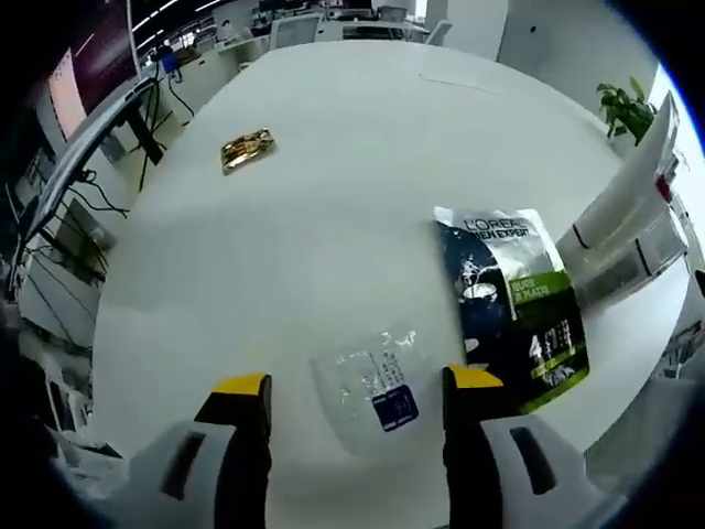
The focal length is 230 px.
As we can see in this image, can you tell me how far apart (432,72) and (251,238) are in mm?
503

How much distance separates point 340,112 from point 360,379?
0.285m

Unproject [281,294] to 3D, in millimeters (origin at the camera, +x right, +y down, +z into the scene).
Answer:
(-49, 20, 143)

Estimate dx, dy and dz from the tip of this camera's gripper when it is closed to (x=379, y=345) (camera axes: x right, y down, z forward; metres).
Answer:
(0.015, -0.004, 0.004)

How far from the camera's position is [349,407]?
11.2 centimetres

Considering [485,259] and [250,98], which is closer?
[485,259]

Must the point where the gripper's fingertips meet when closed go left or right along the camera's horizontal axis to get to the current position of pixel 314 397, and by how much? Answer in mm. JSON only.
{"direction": "left", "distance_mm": 22}

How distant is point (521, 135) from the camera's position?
0.245 m

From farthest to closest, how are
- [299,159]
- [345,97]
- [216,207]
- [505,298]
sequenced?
[345,97] → [299,159] → [216,207] → [505,298]

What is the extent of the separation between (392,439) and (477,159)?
256 mm

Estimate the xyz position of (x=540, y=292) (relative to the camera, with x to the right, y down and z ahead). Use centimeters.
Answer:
(13.6, 2.1, 13.3)

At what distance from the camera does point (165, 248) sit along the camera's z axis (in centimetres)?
16.2

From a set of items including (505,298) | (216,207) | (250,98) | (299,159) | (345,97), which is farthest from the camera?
(250,98)

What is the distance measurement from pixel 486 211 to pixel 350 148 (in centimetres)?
14.0

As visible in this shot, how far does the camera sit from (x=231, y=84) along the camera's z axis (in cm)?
37.5

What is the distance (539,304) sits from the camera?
0.423ft

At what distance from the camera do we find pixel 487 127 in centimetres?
24.3

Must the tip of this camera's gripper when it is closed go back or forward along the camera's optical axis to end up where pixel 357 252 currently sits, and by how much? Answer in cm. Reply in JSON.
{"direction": "forward", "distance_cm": 3.1}

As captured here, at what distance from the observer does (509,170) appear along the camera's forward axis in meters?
0.201

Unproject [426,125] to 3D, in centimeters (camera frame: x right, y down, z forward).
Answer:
(8.3, -16.5, 23.4)

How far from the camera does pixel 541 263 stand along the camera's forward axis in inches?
5.66

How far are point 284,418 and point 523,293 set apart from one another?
0.175m

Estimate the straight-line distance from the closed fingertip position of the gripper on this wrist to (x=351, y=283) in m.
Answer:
0.044

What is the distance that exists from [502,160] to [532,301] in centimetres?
16.9

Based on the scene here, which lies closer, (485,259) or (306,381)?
(306,381)

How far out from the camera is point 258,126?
243 mm

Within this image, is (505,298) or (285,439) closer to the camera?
(285,439)
